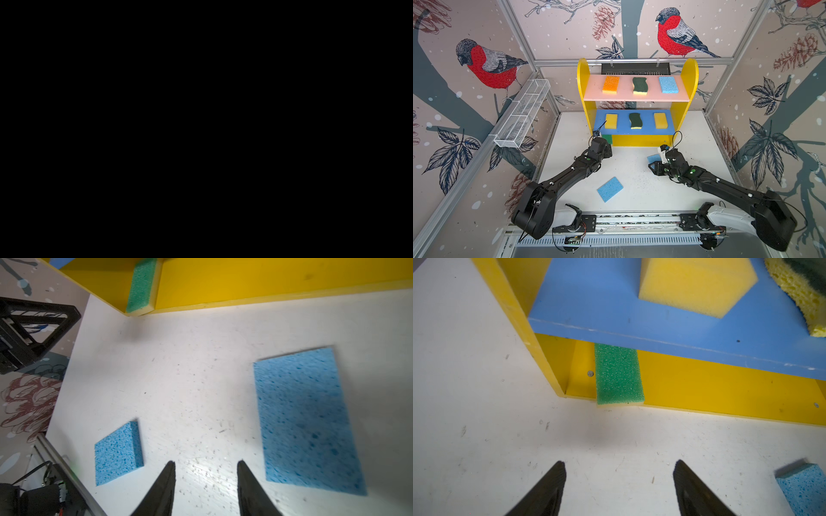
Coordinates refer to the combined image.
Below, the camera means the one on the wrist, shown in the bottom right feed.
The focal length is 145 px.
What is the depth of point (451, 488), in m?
0.161
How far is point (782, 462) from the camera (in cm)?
23.4
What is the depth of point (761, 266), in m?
0.163
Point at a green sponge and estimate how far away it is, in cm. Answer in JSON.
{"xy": [618, 374], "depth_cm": 21.2}
